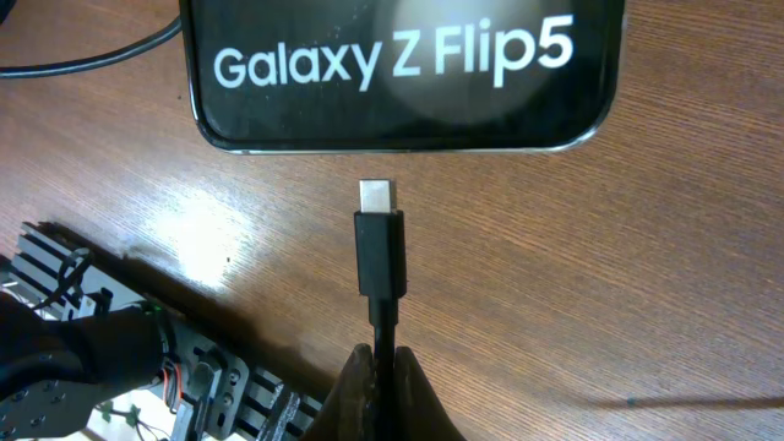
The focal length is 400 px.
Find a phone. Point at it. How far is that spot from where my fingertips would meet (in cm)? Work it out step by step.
Where the fingertips would meet: pixel (387, 365), depth: about 9.5 cm
Phone: pixel (347, 75), depth: about 6.3 cm
Forward = object depth - fingertip depth = 6.3 - 9.5 = -3.2 cm
Right of the fingertips: about -0.6 cm
Down from the fingertips: about -5.8 cm
Total distance = sqrt(forward^2 + right^2 + down^2) = sqrt((-3.2)^2 + (-0.6)^2 + (-5.8)^2) = 6.7 cm
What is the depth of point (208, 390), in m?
0.289
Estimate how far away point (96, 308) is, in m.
0.334
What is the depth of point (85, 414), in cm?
24.7
